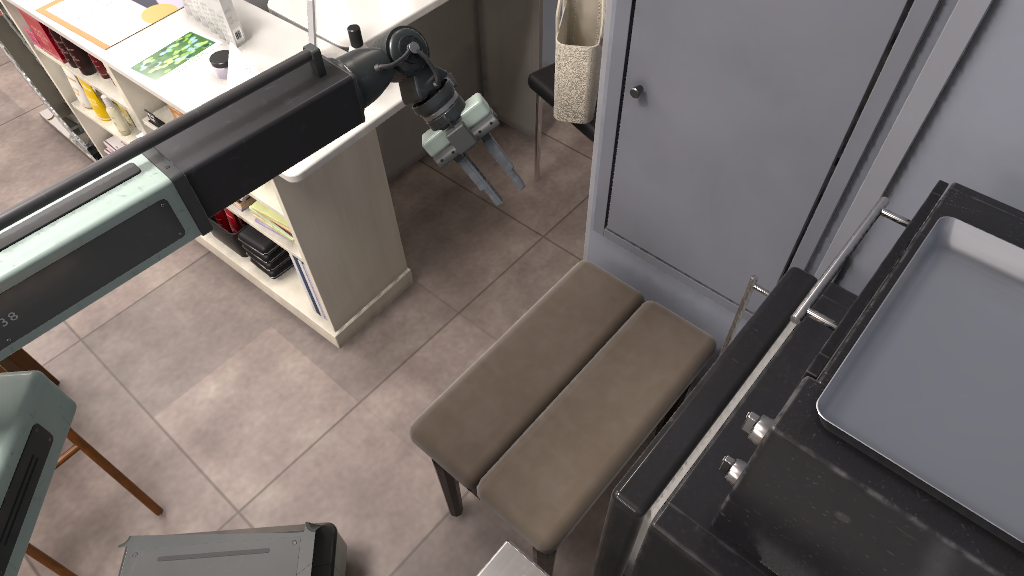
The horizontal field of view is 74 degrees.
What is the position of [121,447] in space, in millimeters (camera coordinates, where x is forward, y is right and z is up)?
(1955, -1119, -457)

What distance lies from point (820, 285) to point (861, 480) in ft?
0.765

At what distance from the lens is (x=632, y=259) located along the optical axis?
166.9cm

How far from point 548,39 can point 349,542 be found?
2.133 meters

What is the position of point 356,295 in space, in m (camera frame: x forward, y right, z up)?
(2.086, -0.475, -0.023)

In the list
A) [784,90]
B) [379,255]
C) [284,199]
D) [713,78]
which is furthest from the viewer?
[379,255]

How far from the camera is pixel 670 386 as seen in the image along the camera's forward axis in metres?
1.456

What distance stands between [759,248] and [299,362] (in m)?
1.415

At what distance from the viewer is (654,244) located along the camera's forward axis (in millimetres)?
1557

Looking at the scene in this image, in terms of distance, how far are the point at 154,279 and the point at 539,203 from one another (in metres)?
1.365

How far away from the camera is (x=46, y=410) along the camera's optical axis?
790 mm

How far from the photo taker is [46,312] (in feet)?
2.363

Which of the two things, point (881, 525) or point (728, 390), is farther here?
point (728, 390)

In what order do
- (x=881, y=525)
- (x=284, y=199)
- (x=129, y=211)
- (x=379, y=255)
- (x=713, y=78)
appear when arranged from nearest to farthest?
(x=881, y=525) < (x=129, y=211) < (x=713, y=78) < (x=284, y=199) < (x=379, y=255)

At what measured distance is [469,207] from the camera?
2506mm

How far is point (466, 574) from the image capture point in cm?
172.0

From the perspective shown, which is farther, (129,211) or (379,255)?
(379,255)

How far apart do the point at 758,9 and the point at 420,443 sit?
1004 mm

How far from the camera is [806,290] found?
1101 mm

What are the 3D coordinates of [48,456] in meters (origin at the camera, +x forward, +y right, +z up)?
(0.788, -0.536, -0.195)

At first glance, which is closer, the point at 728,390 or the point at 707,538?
the point at 707,538

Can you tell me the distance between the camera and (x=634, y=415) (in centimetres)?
141.5

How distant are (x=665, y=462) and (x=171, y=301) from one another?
191.1 cm
